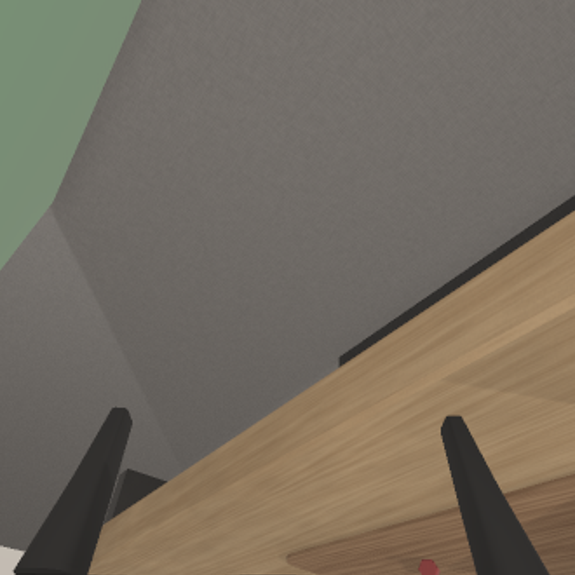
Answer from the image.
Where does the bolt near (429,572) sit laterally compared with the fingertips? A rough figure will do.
3 inches to the right.
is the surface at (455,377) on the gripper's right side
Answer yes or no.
Yes.
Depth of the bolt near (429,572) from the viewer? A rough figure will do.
9 inches.
